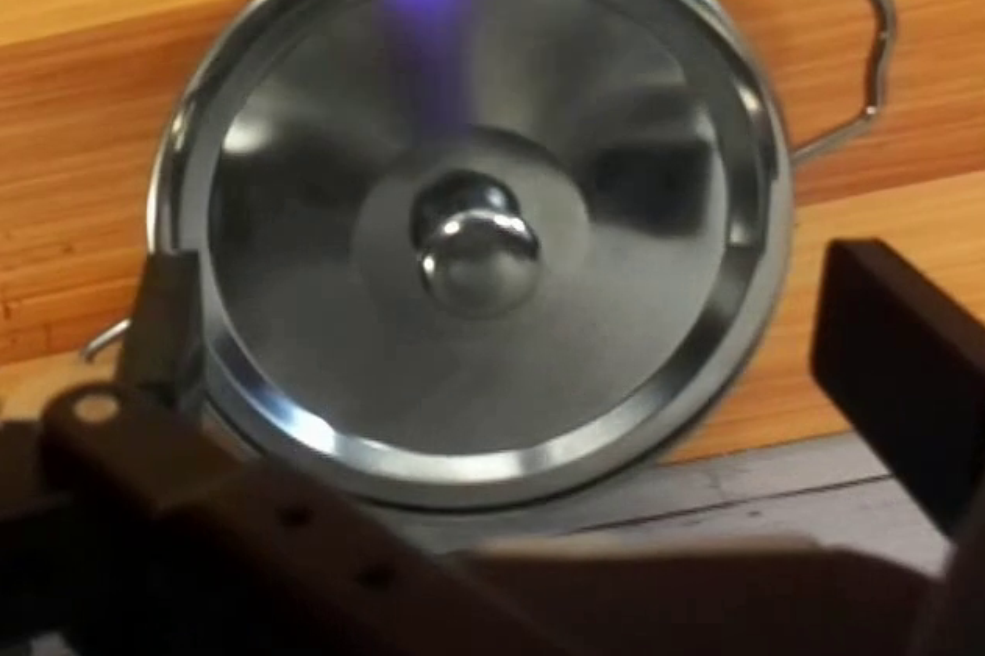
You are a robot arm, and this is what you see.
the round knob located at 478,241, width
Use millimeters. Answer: About 19mm
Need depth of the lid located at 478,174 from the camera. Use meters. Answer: About 0.185m
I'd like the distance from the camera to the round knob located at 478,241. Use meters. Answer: About 0.183m
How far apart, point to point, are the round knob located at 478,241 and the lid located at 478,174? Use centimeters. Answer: About 1.1cm
